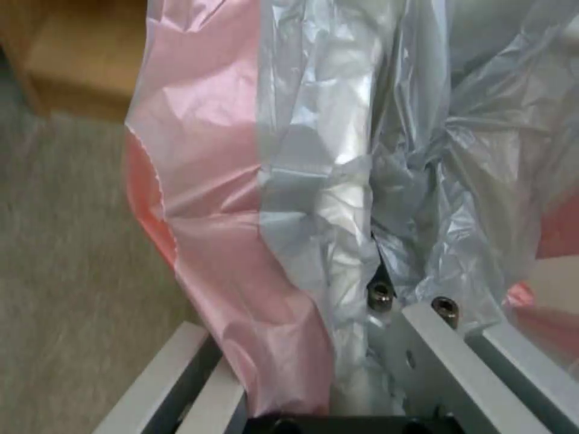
Q1. Which of pixel column 19, row 369 and pixel column 15, row 128 is at the greater distance from the camera?
A1. pixel column 15, row 128

Q2. what depth is pixel column 123, row 49 at
I need it in centimetres. Digits only.
A2. 42.7

Q3. From this vantage point, how far off is pixel column 100, row 199 in centimetres? Digits only.
A3. 40.8

Q4. What is the distance between the camera and pixel column 104, row 262 in centimetres? Digits only.
A4. 38.2

Q5. Are the camera and pixel column 61, row 117 separated by more than 70 cm?
A5. No.

Q6. Distance from camera to pixel column 168, row 328: does it exceed 90 cm?
A6. No.

